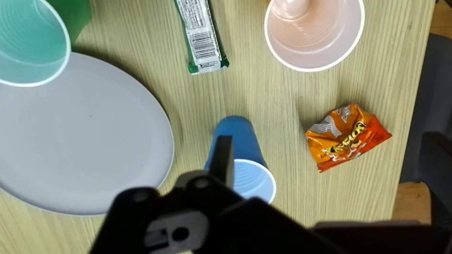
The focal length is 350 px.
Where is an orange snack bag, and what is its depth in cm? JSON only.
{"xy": [350, 132], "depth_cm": 47.2}
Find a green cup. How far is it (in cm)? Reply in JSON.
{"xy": [22, 18], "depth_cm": 35.7}
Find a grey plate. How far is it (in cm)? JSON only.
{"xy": [68, 141], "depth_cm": 48.3}
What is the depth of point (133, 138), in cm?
49.0
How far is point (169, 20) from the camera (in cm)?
42.1
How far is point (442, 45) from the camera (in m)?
0.802
